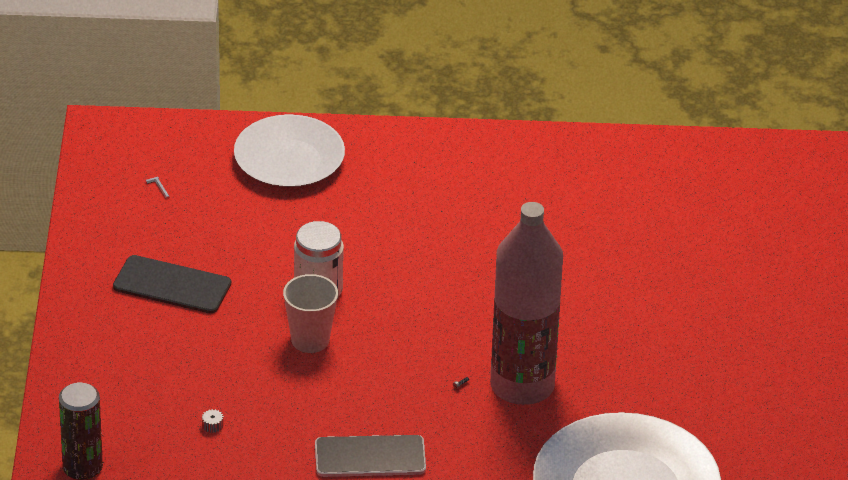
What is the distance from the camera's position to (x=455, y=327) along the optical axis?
517.6 cm

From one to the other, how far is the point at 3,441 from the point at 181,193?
0.997 metres

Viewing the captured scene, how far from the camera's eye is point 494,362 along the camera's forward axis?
504.9 cm

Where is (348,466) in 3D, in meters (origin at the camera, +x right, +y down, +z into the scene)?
(-0.100, 0.299, 4.957)

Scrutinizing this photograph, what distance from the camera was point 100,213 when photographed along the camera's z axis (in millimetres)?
5336

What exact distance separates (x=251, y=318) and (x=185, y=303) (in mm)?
94

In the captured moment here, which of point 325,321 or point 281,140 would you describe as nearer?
point 325,321

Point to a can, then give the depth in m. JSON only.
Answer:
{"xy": [80, 431], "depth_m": 4.874}

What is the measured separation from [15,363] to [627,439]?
5.445ft

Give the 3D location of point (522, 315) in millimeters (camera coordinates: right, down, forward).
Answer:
(130, 100, 4957)

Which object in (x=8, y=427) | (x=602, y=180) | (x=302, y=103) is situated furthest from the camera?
(x=302, y=103)

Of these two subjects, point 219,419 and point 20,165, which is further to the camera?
point 20,165

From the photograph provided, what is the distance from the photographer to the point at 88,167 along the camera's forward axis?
5411 mm

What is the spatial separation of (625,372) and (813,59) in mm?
2030

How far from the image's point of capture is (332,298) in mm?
5114

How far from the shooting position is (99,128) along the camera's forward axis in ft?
17.969

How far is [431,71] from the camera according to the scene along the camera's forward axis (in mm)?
6972

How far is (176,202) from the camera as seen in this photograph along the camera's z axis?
17.579ft

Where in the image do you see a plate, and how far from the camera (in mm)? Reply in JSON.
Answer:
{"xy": [289, 150], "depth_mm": 5444}
